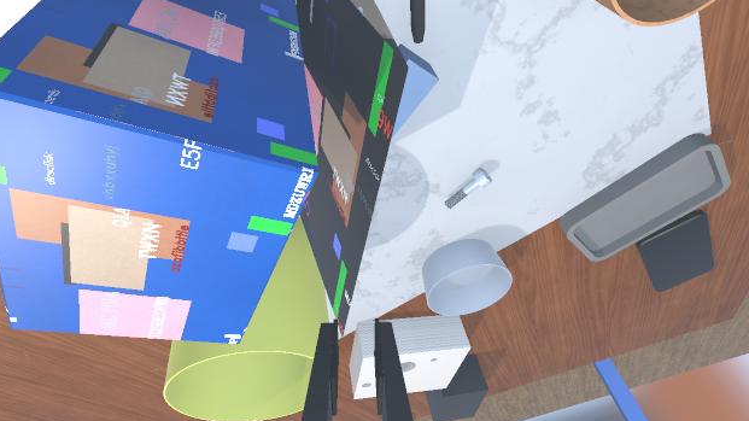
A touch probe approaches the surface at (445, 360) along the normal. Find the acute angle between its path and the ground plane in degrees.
90
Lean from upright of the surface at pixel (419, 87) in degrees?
90
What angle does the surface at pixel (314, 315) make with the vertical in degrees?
0
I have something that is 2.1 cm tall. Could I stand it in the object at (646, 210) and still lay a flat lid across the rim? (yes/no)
no
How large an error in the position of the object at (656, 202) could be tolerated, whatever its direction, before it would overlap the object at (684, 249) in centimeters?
2.7
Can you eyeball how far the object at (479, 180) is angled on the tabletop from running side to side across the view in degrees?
46
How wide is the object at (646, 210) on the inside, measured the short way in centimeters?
7.4
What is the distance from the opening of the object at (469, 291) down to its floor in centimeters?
2.9
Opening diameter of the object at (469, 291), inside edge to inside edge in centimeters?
8.2
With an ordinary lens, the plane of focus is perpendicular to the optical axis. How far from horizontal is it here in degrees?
45
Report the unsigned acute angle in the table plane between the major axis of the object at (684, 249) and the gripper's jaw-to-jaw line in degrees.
51
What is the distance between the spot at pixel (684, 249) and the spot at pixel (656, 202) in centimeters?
11.4
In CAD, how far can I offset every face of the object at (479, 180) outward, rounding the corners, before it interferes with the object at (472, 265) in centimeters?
5.5
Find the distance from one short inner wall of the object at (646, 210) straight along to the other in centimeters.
12.0
